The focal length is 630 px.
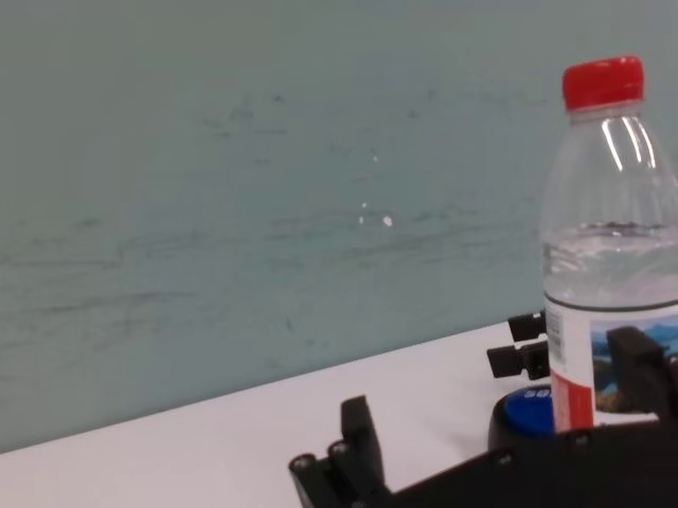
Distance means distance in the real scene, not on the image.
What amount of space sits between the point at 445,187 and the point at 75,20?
0.334 metres

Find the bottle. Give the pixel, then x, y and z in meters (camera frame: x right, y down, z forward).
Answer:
(608,265), at (0.106, 0.000, 0.261)

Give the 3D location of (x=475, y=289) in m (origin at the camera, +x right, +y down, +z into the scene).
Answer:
(0.127, 0.024, 0.630)

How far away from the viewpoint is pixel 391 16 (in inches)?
21.58

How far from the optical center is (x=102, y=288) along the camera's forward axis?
0.496 meters

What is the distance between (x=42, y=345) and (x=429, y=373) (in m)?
0.307

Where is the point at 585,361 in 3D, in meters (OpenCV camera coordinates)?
(0.101, 0.041, 0.273)

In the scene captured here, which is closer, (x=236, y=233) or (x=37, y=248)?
(x=37, y=248)

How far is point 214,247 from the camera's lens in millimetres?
523

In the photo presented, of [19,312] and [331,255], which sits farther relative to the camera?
[331,255]

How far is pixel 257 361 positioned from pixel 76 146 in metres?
0.225

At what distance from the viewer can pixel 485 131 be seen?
604 millimetres

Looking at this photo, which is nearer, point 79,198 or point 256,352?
point 79,198

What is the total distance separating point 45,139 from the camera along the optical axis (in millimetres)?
464

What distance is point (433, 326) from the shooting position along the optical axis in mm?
618

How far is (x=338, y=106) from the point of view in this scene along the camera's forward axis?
1.784 feet

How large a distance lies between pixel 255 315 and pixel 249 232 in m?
0.073

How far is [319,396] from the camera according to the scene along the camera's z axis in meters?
0.520
